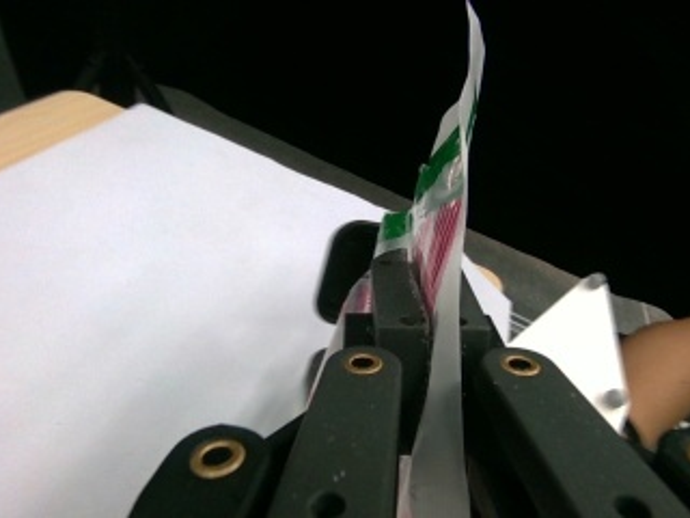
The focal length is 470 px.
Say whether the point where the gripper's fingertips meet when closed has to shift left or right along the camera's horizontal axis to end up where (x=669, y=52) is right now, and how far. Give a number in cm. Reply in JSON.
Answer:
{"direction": "right", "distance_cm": 72.1}

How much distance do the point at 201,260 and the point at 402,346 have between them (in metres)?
0.378

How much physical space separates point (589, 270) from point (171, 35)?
1570 millimetres

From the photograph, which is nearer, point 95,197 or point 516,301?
point 95,197

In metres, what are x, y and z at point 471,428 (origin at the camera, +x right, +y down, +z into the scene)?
(0.021, 0.028, 0.075)

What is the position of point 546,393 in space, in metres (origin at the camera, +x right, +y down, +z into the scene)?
(0.028, 0.019, 0.064)

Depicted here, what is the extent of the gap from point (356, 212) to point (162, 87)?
1455 millimetres

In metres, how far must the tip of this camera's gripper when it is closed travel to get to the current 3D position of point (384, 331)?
0.029

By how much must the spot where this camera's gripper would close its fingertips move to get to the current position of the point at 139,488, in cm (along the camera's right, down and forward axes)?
(-14.0, 13.2, 17.6)

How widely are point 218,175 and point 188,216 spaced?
0.080 metres

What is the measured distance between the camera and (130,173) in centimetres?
49.4

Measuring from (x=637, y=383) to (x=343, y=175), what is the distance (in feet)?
4.515

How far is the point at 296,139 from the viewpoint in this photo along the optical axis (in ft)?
5.347

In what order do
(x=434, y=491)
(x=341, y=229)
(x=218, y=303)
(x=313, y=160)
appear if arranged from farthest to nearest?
(x=313, y=160) → (x=218, y=303) → (x=341, y=229) → (x=434, y=491)

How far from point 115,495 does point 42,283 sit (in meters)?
0.180

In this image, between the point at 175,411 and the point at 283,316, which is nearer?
the point at 175,411

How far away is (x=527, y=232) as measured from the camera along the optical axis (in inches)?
57.34

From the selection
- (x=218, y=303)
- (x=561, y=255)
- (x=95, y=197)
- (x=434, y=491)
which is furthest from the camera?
(x=561, y=255)

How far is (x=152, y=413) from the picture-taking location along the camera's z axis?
0.324m

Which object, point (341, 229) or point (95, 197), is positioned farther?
point (95, 197)

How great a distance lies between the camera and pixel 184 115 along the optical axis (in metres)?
1.749

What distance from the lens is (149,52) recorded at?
1.652m

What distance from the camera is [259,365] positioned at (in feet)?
1.224

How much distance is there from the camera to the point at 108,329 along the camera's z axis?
362 millimetres

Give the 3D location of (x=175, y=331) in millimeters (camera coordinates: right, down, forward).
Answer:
(-132, 57, 375)

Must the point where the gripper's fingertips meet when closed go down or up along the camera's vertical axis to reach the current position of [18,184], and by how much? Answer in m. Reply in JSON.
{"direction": "up", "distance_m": 0.075}

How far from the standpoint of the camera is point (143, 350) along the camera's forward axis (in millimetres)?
356
